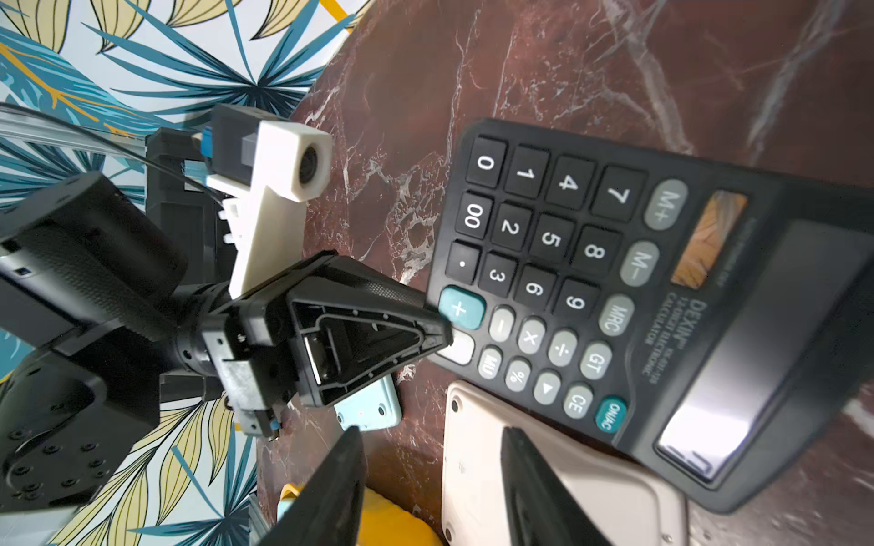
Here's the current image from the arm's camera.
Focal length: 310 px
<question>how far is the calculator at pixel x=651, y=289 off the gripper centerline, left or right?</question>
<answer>About 83 mm to the right.</answer>
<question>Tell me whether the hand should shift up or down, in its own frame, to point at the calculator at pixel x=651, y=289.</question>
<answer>It's up.</answer>
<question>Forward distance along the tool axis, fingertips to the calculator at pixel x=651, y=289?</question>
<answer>Looks like 39 mm.</answer>
